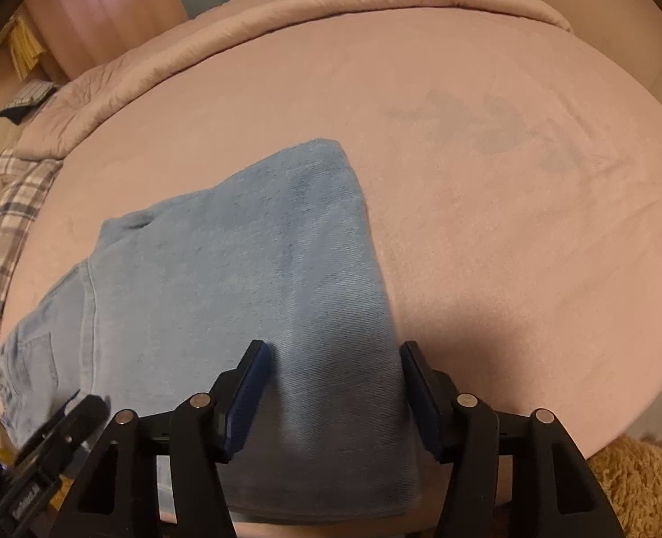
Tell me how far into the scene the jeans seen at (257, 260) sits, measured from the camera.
Approx. 14.1 centimeters
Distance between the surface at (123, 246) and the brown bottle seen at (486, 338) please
I can't tell, because I don't see any brown bottle.
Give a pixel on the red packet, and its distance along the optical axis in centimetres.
No red packet in view, so I can't say.
